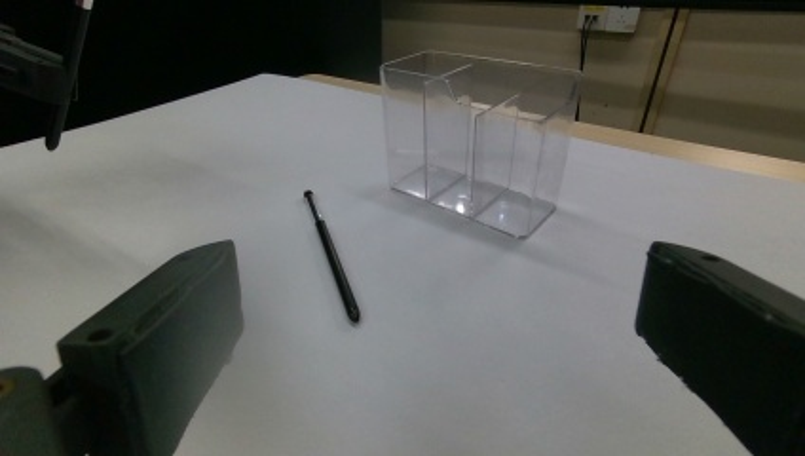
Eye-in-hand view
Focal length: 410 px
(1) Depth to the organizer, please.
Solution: 26 centimetres
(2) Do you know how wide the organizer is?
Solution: 13 centimetres
